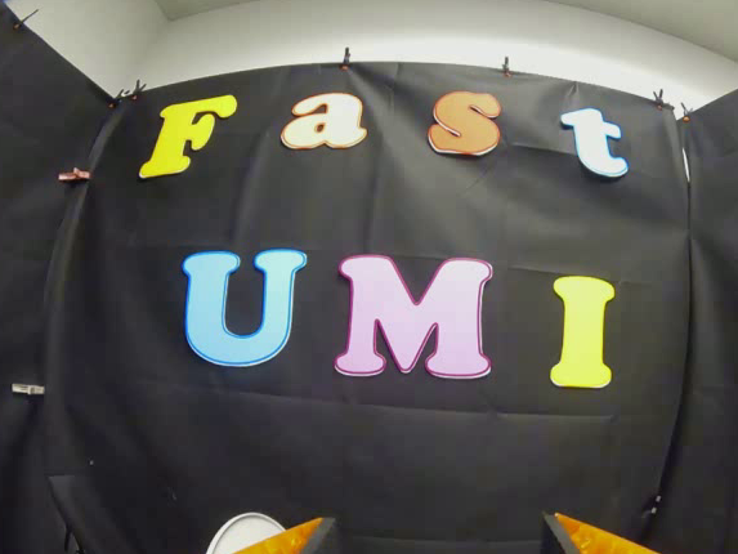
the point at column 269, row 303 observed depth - 105.5 cm
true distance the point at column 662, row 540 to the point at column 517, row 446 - 64.1 cm
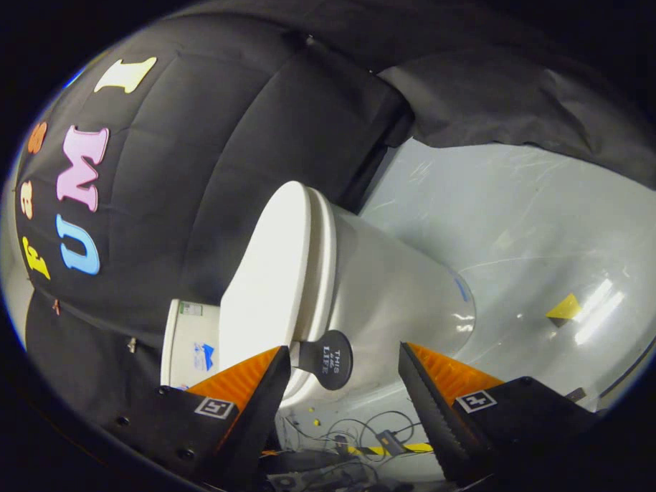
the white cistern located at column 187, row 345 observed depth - 45.3 cm
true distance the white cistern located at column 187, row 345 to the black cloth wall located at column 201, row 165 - 67.0 cm
